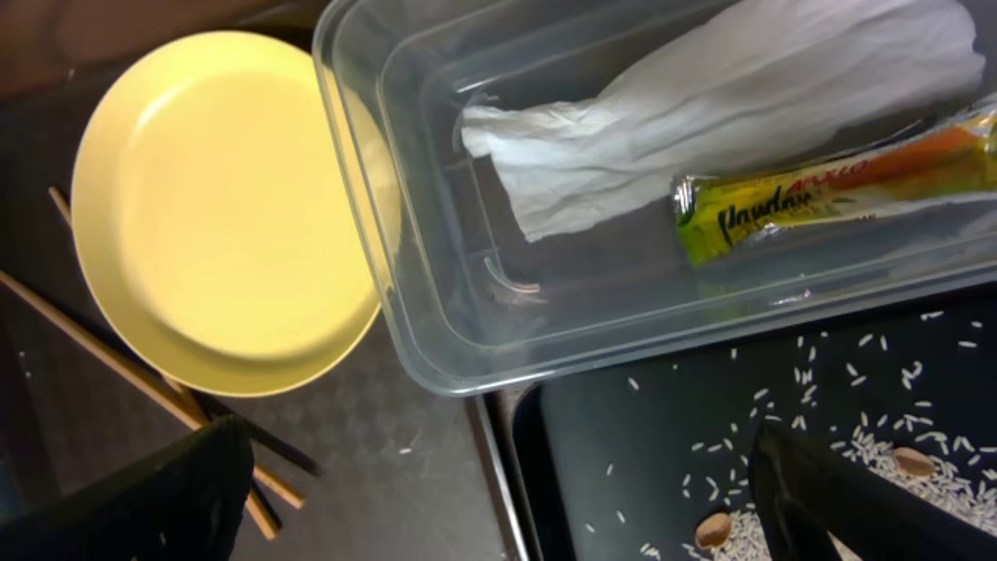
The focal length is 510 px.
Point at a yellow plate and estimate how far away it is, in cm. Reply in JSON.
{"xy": [220, 250], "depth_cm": 28.2}
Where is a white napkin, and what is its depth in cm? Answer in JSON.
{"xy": [798, 67], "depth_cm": 21.1}
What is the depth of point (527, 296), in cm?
25.5
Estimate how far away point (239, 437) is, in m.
0.092
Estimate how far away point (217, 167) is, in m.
0.277
